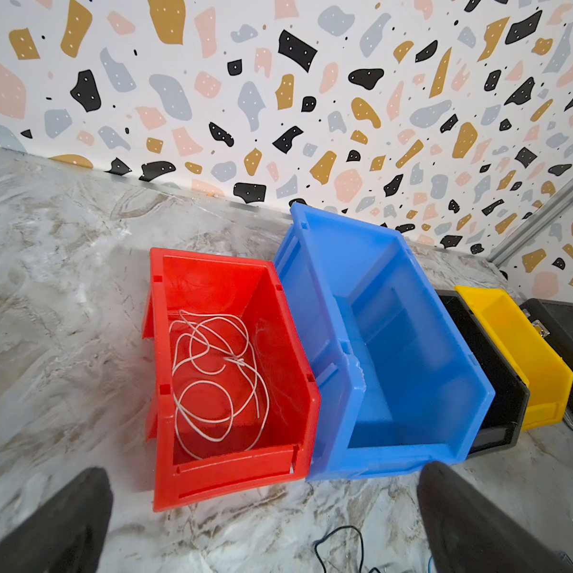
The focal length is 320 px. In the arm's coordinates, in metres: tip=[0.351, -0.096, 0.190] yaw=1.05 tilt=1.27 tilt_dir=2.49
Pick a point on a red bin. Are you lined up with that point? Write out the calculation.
Red bin: pixel (197, 283)
Where the gripper would land if lowered vertically: (163, 564)
Error right in the picture: about -0.017 m, after correcting for the viewing angle (in raw pixels, the point is right of the landing spot)
Error up in the picture: about 0.195 m
Picture right, in the arm's axes = (cos(yaw), sin(yaw)) = (cos(1.05), sin(1.05)) = (0.498, 0.867)
Picture up, in the arm's axes = (-sin(yaw), cos(yaw)) = (-0.867, 0.498)
Move = error right * picture right + error up * picture up = -0.017 * (0.498, 0.867) + 0.195 * (-0.867, 0.498) = (-0.178, 0.082) m
New position = tip + move = (0.351, -0.096) + (-0.178, 0.082) = (0.173, -0.014) m
Length of the move = sqrt((-0.178)^2 + 0.082^2) = 0.196 m
Lined up (within 0.02 m)? 0.196 >= 0.02, so no
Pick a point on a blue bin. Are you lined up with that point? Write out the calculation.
Blue bin: pixel (408, 392)
Where the gripper would land if lowered vertically: (163, 564)
Error right in the picture: about 0.223 m
Error up in the picture: about 0.142 m
Picture right, in the arm's axes = (cos(yaw), sin(yaw)) = (cos(1.05), sin(1.05)) = (0.498, 0.867)
Picture up, in the arm's axes = (-sin(yaw), cos(yaw)) = (-0.867, 0.498)
Move = error right * picture right + error up * picture up = 0.223 * (0.498, 0.867) + 0.142 * (-0.867, 0.498) = (-0.012, 0.264) m
New position = tip + move = (0.351, -0.096) + (-0.012, 0.264) = (0.339, 0.168) m
Length of the move = sqrt((-0.012)^2 + 0.264^2) = 0.264 m
Lined up (within 0.02 m)? 0.264 >= 0.02, so no
